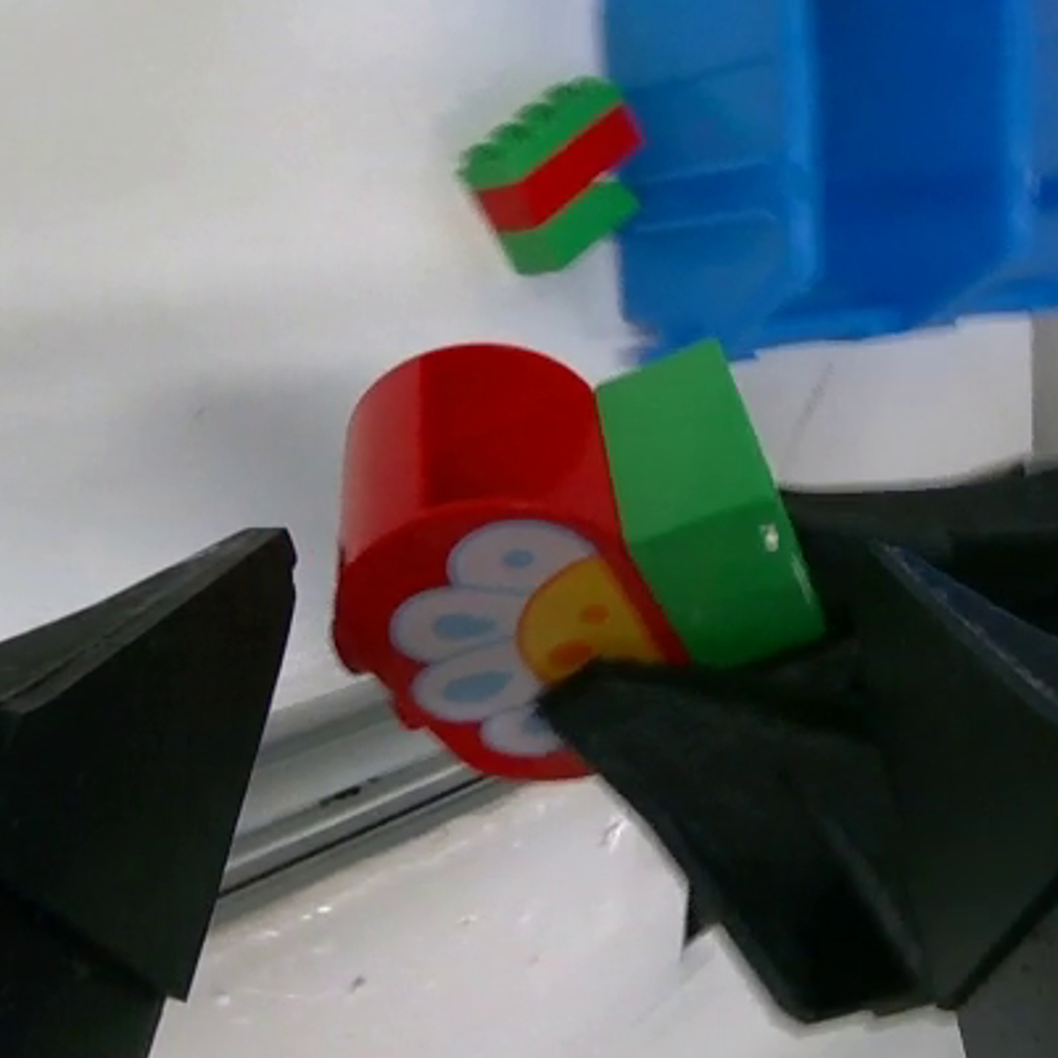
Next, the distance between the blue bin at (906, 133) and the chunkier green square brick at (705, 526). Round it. 16 inches
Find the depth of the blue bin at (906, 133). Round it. 19 inches
